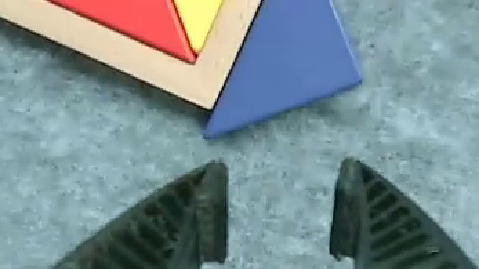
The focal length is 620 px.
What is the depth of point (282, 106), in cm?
17.5
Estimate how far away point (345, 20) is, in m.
0.181
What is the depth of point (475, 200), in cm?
18.0
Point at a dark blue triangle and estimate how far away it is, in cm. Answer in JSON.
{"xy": [286, 43], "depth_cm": 17.5}
